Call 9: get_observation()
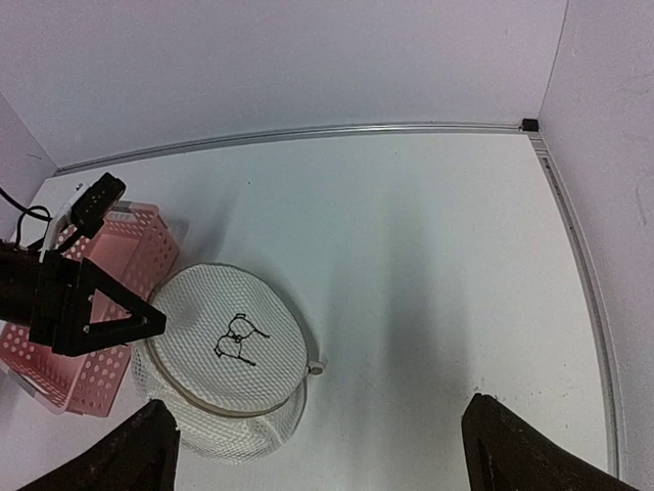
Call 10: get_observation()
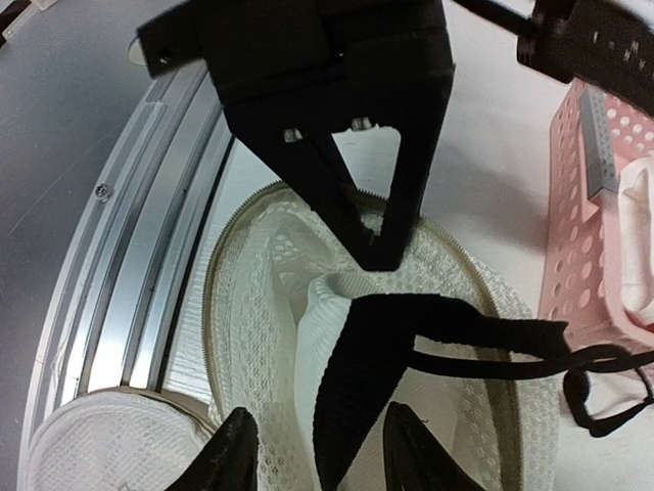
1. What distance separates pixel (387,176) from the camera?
Approximately 22.2 cm
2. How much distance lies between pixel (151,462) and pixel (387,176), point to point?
Approximately 22.2 cm
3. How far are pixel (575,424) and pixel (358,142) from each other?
Approximately 23.3 cm
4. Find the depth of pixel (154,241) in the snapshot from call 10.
Approximately 19.7 cm
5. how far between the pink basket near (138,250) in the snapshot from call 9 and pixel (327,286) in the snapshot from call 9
Approximately 23.6 cm
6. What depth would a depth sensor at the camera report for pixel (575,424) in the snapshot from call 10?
Approximately 15.4 cm
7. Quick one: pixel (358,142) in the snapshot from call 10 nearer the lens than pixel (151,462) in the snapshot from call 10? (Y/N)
N
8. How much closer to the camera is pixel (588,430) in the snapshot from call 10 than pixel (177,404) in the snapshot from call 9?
10.1 cm
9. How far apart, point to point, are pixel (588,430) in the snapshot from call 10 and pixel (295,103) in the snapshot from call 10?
Approximately 23.7 cm
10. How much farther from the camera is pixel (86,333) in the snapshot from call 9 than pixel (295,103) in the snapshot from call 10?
11.1 cm
